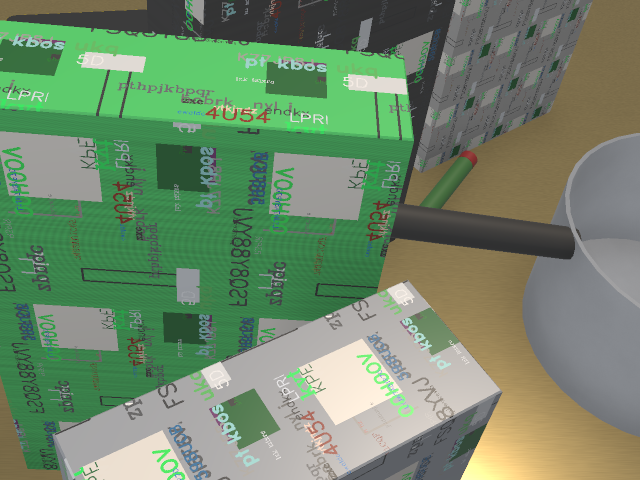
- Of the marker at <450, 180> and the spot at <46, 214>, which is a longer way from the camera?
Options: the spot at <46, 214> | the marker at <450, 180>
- the marker at <450, 180>
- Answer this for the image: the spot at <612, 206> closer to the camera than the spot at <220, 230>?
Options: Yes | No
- No
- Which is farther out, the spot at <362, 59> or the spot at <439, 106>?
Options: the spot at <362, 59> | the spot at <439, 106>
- the spot at <439, 106>
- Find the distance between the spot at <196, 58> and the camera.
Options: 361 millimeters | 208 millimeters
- 361 millimeters
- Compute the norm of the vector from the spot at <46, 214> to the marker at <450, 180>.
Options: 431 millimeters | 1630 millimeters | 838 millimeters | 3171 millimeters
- 431 millimeters
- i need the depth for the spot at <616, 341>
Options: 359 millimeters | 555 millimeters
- 555 millimeters
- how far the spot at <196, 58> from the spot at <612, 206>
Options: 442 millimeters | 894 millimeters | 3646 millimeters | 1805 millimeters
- 442 millimeters
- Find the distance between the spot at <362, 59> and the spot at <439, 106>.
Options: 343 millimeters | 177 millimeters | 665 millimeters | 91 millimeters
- 343 millimeters
